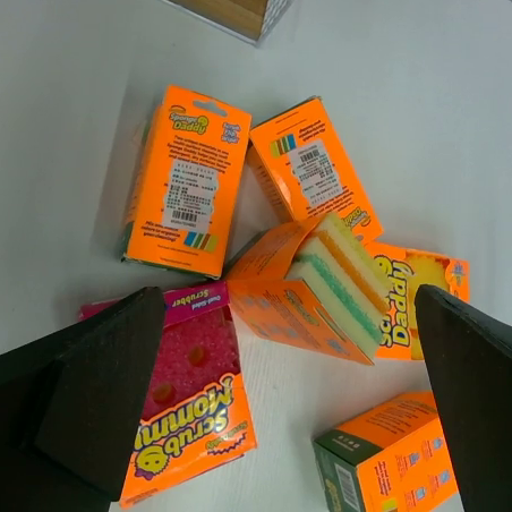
### Where is the box @ (x=384, y=461) left-right relative to the gripper fingers, and how far?
7.8cm right

### How far forward along the approach axis does the orange pack @ (x=190, y=171) sit relative to the gripper's fingertips?
16.5cm

### Sideways distance, fingertips to the orange pack @ (x=190, y=171)?
7.2cm left

### Estimate how much forward motion is left before the fingertips draw even with the box @ (x=384, y=461).
1.0cm

